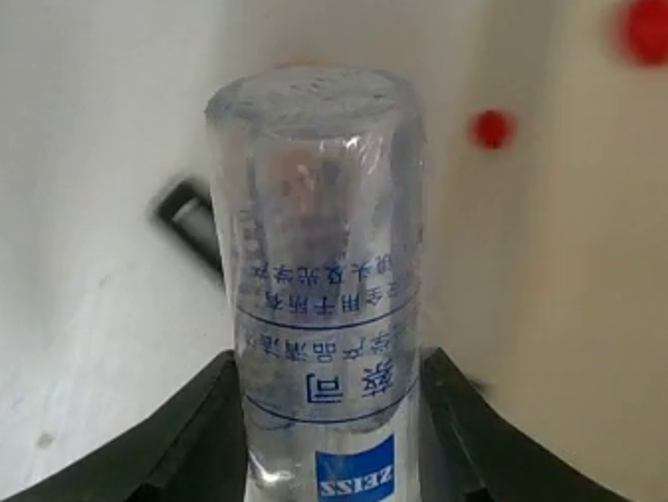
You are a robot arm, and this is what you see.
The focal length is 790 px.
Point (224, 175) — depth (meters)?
0.113
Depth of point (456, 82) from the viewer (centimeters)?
39.5
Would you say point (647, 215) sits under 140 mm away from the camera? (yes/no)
No
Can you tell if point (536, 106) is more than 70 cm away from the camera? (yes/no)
No
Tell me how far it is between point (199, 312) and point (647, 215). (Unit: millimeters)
231
